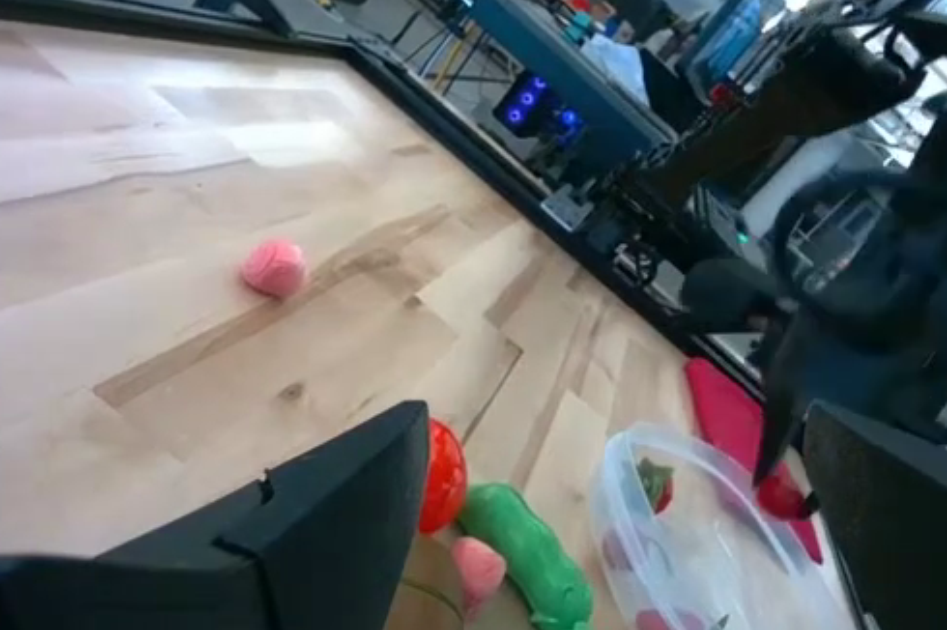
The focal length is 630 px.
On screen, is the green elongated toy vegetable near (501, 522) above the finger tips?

No.

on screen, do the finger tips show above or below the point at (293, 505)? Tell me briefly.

The finger tips appear above the point at (293, 505) in the 2D image.

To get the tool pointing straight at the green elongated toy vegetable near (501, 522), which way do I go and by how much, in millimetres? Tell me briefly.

Just 43mm left and 154mm down.

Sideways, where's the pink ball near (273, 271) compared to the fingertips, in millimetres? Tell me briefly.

About 180mm left, I think.

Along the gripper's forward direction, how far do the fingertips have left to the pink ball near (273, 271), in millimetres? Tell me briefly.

254mm.

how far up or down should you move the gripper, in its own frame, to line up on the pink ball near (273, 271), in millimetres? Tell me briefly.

The gripper should go 42mm down.

